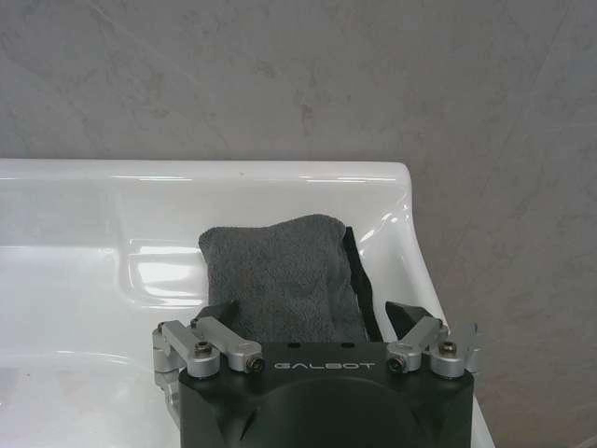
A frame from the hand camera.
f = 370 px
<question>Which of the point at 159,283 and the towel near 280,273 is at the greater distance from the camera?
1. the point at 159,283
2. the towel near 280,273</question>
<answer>1</answer>
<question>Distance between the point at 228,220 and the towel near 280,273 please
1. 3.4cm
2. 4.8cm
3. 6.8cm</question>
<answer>3</answer>
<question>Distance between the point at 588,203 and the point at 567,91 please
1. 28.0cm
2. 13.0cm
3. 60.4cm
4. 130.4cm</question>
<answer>2</answer>
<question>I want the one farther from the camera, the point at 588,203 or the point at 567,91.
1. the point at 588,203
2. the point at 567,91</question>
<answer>1</answer>
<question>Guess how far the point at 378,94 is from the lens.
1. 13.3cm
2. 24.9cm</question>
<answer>2</answer>
